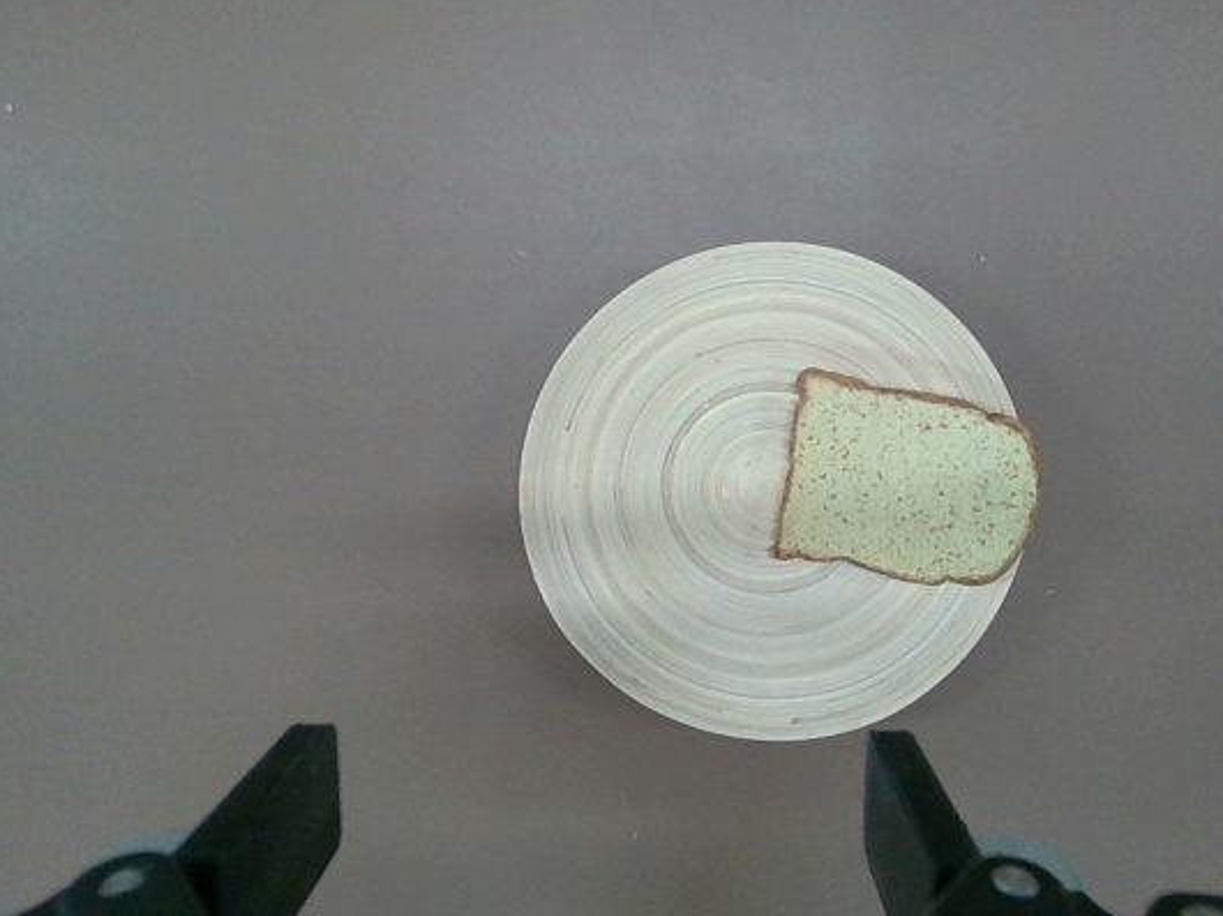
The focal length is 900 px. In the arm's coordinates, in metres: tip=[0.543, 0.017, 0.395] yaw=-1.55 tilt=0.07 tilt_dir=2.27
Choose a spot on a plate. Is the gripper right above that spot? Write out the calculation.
Plate: at (658, 432)
Going straight down, the gripper lands at: (683, 425)
Error right in the image ≈ -0.015 m
Error up in the image ≈ -0.004 m
Image right, in the arm's axes = (cos(yaw), sin(yaw)) = (cos(-1.55), sin(-1.55)) = (0.021, -1.000)
Image up, in the arm's axes = (-sin(yaw), cos(yaw)) = (1.000, 0.021)
Move = error right × image right + error up × image up = -0.015 × (0.021, -1.000) + (-0.004) × (1.000, 0.021) = (-0.004, 0.015) m
Goal = tip + move = (0.543, 0.017) + (-0.004, 0.015) = (0.539, 0.032) m
Distance to move = √((-0.004)² + 0.015²) = 0.016 m
Lined up (within 0.02 m)? 0.016 < 0.02, so yes
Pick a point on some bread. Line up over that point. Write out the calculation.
Bread: at (914, 485)
Going straight down, the gripper lands at: (683, 425)
Error right in the image ≈ 0.133 m
Error up in the image ≈ -0.032 m
Image right, in the arm's axes = (cos(yaw), sin(yaw)) = (cos(-1.55), sin(-1.55)) = (0.021, -1.000)
Image up, in the arm's axes = (-sin(yaw), cos(yaw)) = (1.000, 0.021)
Move = error right × image right + error up × image up = 0.133 × (0.021, -1.000) + (-0.032) × (1.000, 0.021) = (-0.029, -0.134) m
Goal = tip + move = (0.543, 0.017) + (-0.029, -0.134) = (0.514, -0.117) m
Distance to move = √((-0.029)² + (-0.134)²) = 0.137 m
Lined up already (within 0.02 m)? 0.137 ≥ 0.02, so no
